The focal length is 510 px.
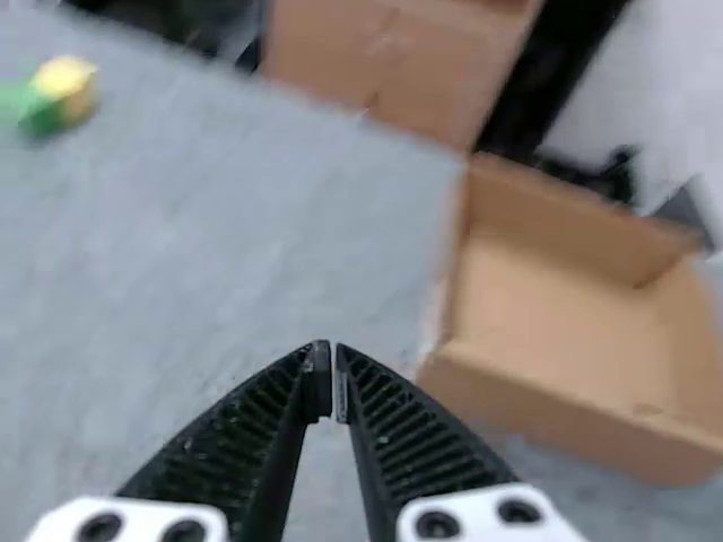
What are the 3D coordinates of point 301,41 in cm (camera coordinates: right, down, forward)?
(-9.5, -45.9, 106.5)

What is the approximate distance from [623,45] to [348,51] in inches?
27.82

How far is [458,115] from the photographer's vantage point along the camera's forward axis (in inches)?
42.00

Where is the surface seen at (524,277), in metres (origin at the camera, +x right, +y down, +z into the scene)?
(0.123, 0.010, 0.356)

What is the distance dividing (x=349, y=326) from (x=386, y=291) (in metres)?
0.036

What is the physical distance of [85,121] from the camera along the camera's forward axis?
1.211 feet

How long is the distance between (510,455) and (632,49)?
128.4 centimetres

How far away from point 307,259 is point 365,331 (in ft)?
0.204

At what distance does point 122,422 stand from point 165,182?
163mm

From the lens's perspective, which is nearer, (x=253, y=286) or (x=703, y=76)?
(x=253, y=286)

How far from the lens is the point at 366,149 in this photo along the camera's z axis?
15.81 inches

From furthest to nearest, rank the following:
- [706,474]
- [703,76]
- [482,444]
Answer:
1. [703,76]
2. [706,474]
3. [482,444]

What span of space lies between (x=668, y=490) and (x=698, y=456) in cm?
3.7

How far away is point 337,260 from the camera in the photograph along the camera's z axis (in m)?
0.336

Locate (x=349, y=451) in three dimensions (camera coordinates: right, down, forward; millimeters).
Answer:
(1, 98, 267)

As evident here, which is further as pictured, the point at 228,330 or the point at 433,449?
the point at 228,330

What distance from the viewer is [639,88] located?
49.15 inches

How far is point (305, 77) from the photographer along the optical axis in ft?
3.684

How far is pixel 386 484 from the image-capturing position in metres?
0.084

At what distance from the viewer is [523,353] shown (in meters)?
0.320

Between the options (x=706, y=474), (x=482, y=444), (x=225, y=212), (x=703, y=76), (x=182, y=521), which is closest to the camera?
(x=182, y=521)

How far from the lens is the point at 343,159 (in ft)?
1.283
